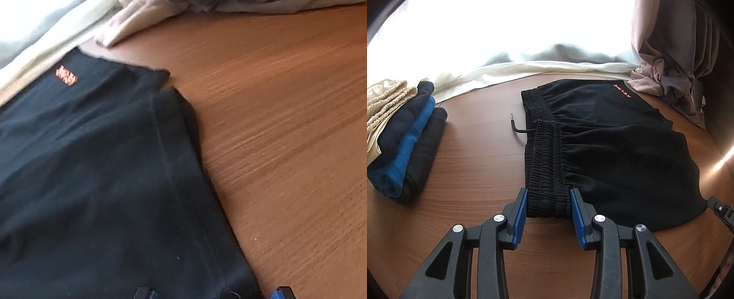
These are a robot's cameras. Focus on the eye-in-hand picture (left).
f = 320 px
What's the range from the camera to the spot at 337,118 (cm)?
Estimated at 21.0 centimetres.
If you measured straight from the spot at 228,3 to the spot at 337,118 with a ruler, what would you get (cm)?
Roughly 23.0 centimetres.
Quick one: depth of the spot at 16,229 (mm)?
I'd estimate 213 millimetres.
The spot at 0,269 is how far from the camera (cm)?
The spot at 0,269 sits about 20.0 centimetres away.
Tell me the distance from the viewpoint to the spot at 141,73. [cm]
It's about 31.4 centimetres away.
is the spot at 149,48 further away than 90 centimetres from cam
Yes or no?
No.
